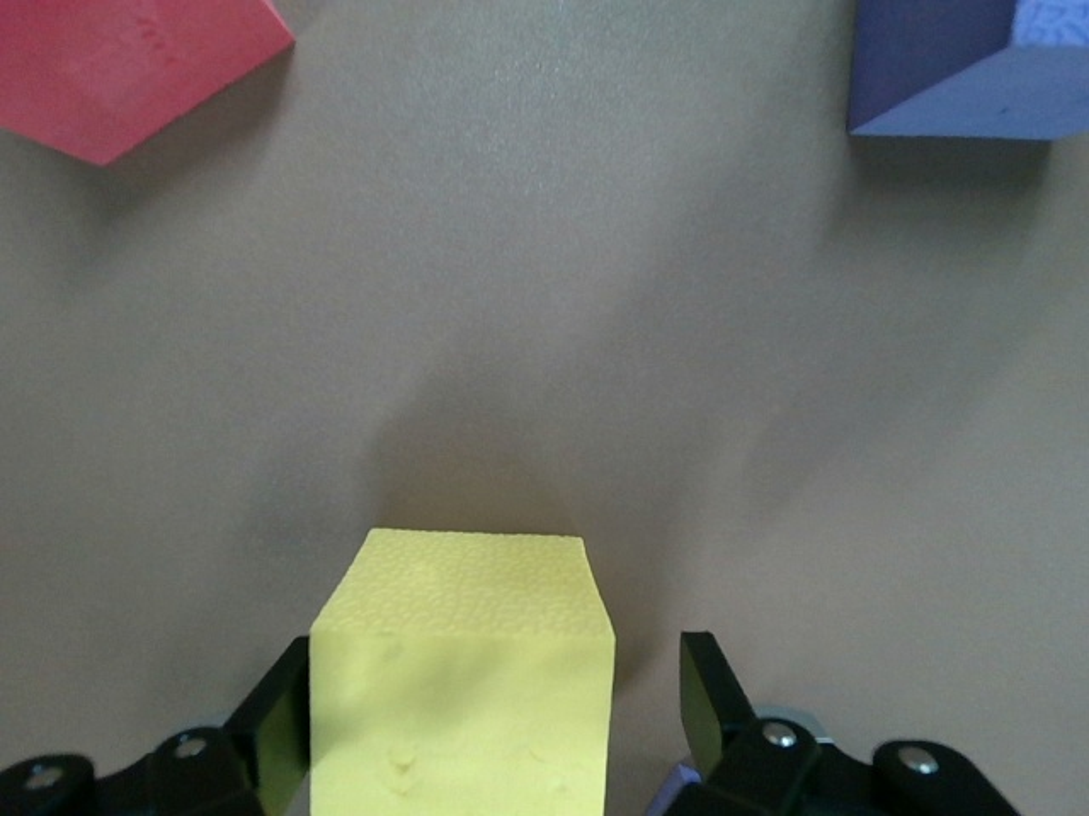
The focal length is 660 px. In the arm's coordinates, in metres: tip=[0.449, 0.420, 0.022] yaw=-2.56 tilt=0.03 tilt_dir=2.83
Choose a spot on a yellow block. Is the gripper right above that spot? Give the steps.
Yellow block: pixel (460, 682)
Where the gripper would land: (504, 650)
Error right in the picture ≈ -0.008 m
Error up in the picture ≈ 0.012 m (measured in the arm's xy plane; from this camera angle, the point appears below the landing spot)
Picture right, in the arm's axes = (cos(yaw), sin(yaw)) = (cos(-2.56), sin(-2.56)) = (-0.836, -0.549)
Picture up, in the arm's axes = (-sin(yaw), cos(yaw)) = (0.549, -0.836)
Move = error right × picture right + error up × picture up = -0.008 × (-0.836, -0.549) + 0.012 × (0.549, -0.836) = (0.013, -0.006) m
Goal = tip + move = (0.449, 0.420) + (0.013, -0.006) = (0.462, 0.414) m
Distance to move = √(0.013² + (-0.006)²) = 0.014 m
Lined up (within 0.02 m)? 0.014 < 0.02, so yes
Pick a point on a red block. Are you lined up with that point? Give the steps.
Red block: pixel (119, 70)
Where the gripper would land: (504, 650)
Error right in the picture ≈ -0.079 m
Error up in the picture ≈ 0.135 m
Picture right, in the arm's axes = (cos(yaw), sin(yaw)) = (cos(-2.56), sin(-2.56)) = (-0.836, -0.549)
Picture up, in the arm's axes = (-sin(yaw), cos(yaw)) = (0.549, -0.836)
Move = error right × picture right + error up × picture up = -0.079 × (-0.836, -0.549) + 0.135 × (0.549, -0.836) = (0.140, -0.069) m
Goal = tip + move = (0.449, 0.420) + (0.140, -0.069) = (0.589, 0.351) m
Distance to move = √(0.140² + (-0.069)²) = 0.156 m
Lined up (within 0.02 m)? 0.156 ≥ 0.02, so no
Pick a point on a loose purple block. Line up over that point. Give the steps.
Loose purple block: pixel (962, 70)
Where the gripper would land: (504, 650)
Error right in the picture ≈ 0.096 m
Error up in the picture ≈ 0.132 m
Picture right, in the arm's axes = (cos(yaw), sin(yaw)) = (cos(-2.56), sin(-2.56)) = (-0.836, -0.549)
Picture up, in the arm's axes = (-sin(yaw), cos(yaw)) = (0.549, -0.836)
Move = error right × picture right + error up × picture up = 0.096 × (-0.836, -0.549) + 0.132 × (0.549, -0.836) = (-0.008, -0.163) m
Goal = tip + move = (0.449, 0.420) + (-0.008, -0.163) = (0.441, 0.257) m
Distance to move = √((-0.008)² + (-0.163)²) = 0.163 m
Lined up to begin with (within 0.02 m)? 0.163 ≥ 0.02, so no
